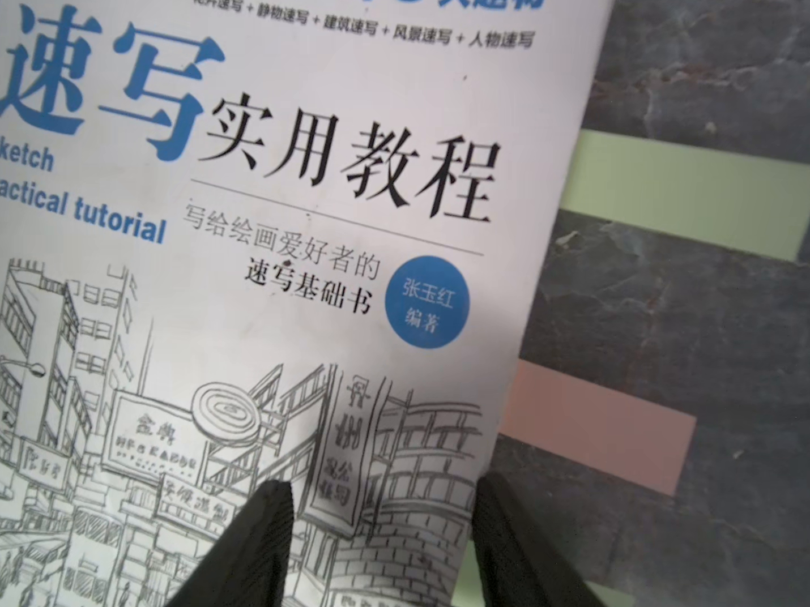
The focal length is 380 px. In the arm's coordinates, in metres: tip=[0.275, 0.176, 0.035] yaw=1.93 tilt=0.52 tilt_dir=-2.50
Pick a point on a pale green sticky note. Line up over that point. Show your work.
Pale green sticky note: at (738, 202)
Going straight down, the gripper lands at: (392, 483)
Error right in the image ≈ 0.096 m
Error up in the image ≈ 0.075 m
Image right, in the arm's axes = (cos(yaw), sin(yaw)) = (cos(1.93), sin(1.93)) = (-0.352, 0.936)
Image up, in the arm's axes = (-sin(yaw), cos(yaw)) = (-0.936, -0.352)
Move = error right × image right + error up × image up = 0.096 × (-0.352, 0.936) + 0.075 × (-0.936, -0.352) = (-0.104, 0.063) m
Target = tip + move = (0.275, 0.176) + (-0.104, 0.063) = (0.171, 0.239) m
Distance to move = √((-0.104)² + 0.063²) = 0.122 m
Already lined up (within 0.02 m)? 0.122 ≥ 0.02, so no
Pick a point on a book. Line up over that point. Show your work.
Book: at (271, 150)
Going straight down, the gripper lands at: (392, 483)
Error right in the image ≈ -0.036 m
Error up in the image ≈ 0.089 m
Image right, in the arm's axes = (cos(yaw), sin(yaw)) = (cos(1.93), sin(1.93)) = (-0.352, 0.936)
Image up, in the arm's axes = (-sin(yaw), cos(yaw)) = (-0.936, -0.352)
Move = error right × image right + error up × image up = -0.036 × (-0.352, 0.936) + 0.089 × (-0.936, -0.352) = (-0.071, -0.065) m
Target = tip + move = (0.275, 0.176) + (-0.071, -0.065) = (0.204, 0.111) m
Distance to move = √((-0.071)² + (-0.065)²) = 0.096 m
Already lined up (within 0.02 m)? 0.096 ≥ 0.02, so no
